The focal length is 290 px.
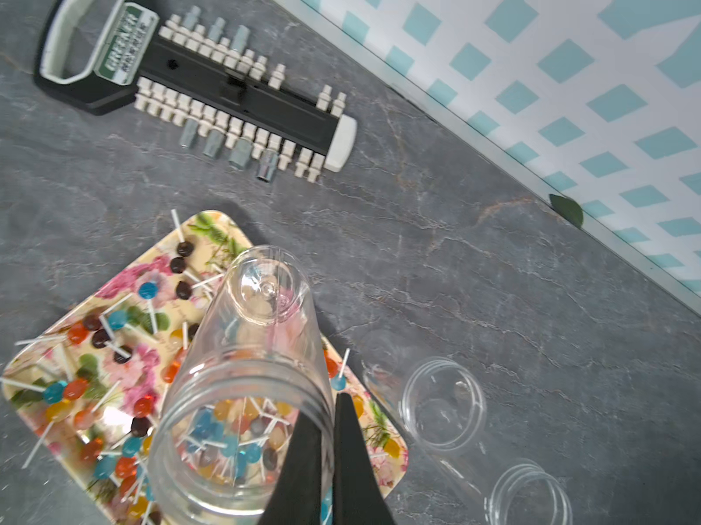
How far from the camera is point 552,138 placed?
345mm

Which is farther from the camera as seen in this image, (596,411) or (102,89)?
(596,411)

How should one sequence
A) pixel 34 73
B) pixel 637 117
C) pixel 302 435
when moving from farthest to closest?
pixel 637 117
pixel 34 73
pixel 302 435

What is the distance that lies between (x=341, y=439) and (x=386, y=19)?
361 mm

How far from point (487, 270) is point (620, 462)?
26.3 cm

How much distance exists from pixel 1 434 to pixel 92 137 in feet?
0.799

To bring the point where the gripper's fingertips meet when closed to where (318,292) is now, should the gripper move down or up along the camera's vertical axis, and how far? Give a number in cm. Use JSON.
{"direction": "up", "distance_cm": 2.1}

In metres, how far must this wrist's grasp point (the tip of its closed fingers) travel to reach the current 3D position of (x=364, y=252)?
0.219

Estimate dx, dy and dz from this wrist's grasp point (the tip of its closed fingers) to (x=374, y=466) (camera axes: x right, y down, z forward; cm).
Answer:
(3.1, 13.6, 19.8)

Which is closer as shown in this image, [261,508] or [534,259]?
[261,508]

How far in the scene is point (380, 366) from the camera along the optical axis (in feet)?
0.998

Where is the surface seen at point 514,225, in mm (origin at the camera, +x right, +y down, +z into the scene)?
(185, -41, 358)

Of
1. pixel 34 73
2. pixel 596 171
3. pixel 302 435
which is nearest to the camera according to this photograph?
pixel 302 435

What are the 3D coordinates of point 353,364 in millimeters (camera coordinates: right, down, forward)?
(1, 94, 296)

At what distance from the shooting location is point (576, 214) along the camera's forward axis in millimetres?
405

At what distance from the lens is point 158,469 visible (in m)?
0.082

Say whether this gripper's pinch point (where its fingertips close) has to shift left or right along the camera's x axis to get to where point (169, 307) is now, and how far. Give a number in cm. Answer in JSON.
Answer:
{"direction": "left", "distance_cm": 15.3}

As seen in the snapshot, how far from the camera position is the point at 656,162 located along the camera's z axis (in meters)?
0.320

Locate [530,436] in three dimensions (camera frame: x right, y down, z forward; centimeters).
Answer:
(19.4, 17.8, 34.9)

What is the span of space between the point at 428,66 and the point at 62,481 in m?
0.505

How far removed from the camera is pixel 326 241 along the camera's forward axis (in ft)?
0.969

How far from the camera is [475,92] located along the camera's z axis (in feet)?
1.101

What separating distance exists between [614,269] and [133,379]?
536mm

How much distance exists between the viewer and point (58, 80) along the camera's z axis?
0.731 ft

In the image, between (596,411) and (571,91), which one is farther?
(596,411)

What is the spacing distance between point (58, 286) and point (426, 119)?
0.389 m

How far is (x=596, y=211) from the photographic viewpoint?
410 millimetres
